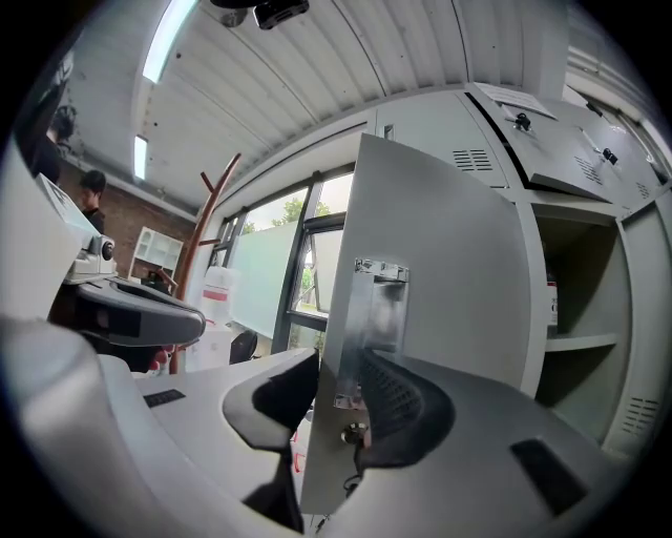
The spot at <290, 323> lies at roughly 55.1 in from the camera.
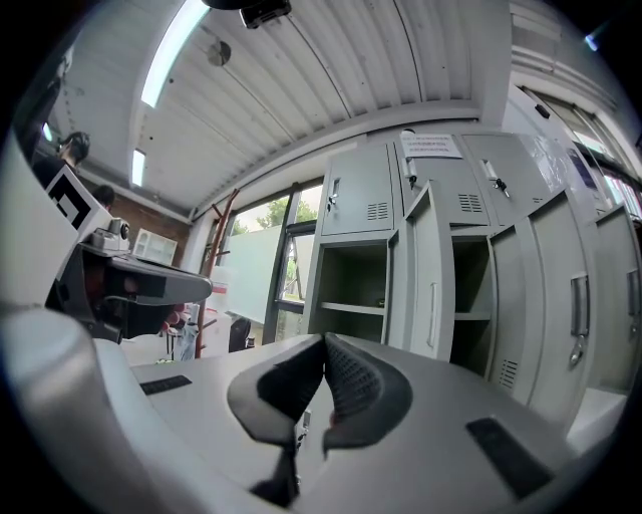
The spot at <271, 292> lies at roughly 64.2 in from the camera.
